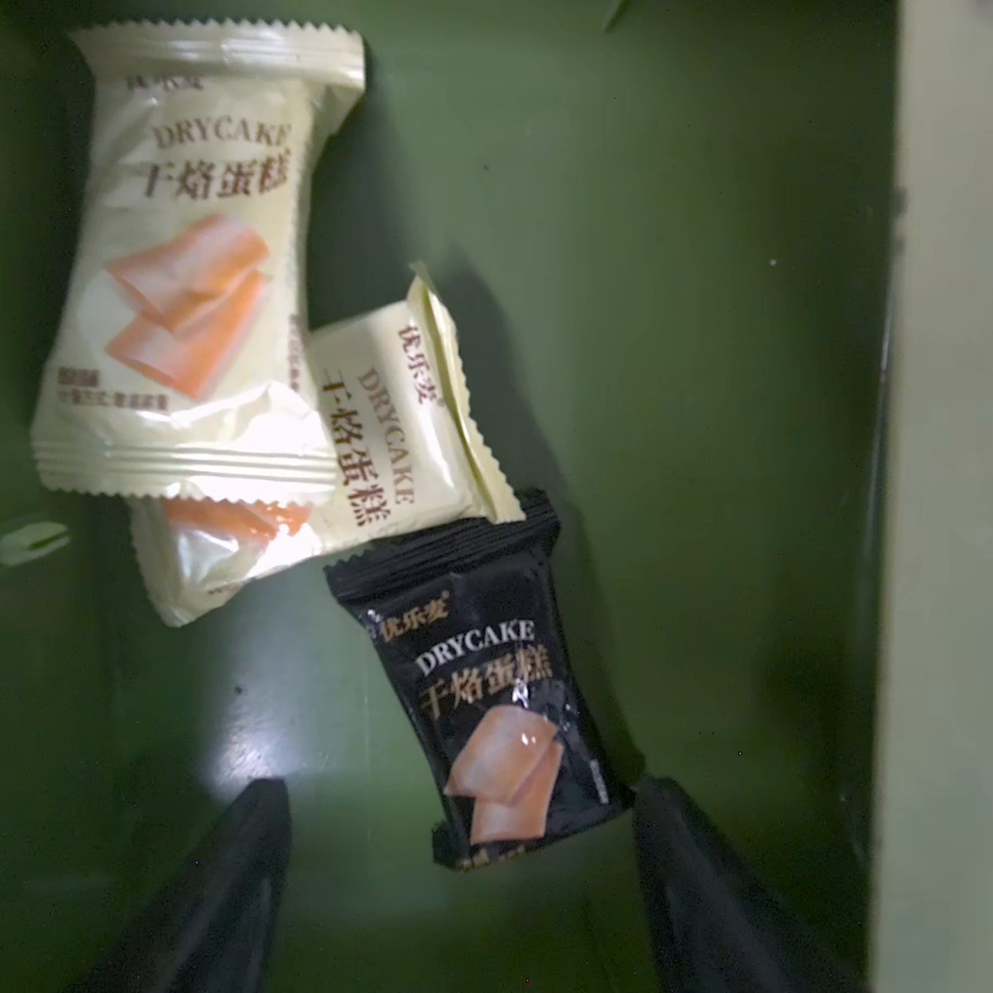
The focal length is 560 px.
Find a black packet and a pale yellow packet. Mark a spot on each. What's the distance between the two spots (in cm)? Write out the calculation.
Black packet: at (448, 594), depth ≈ 11.6 cm
Pale yellow packet: at (178, 401), depth ≈ 9.8 cm
Gap in the image plane ≈ 5.8 cm
Depth gap = 11.6 - 9.8 = 1.8 cm
Straight-line distance = √(gap in the image plane² + depth gap²) = √(5.8² + 1.8²) = 6.1 cm
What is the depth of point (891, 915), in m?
0.08
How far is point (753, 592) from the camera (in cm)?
14.1
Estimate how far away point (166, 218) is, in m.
0.10
